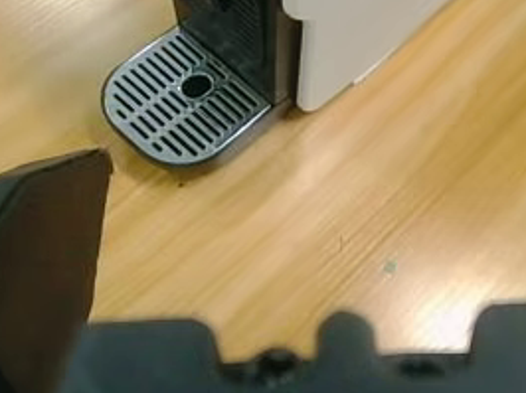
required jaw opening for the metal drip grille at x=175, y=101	8 cm
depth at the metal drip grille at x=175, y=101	35 cm
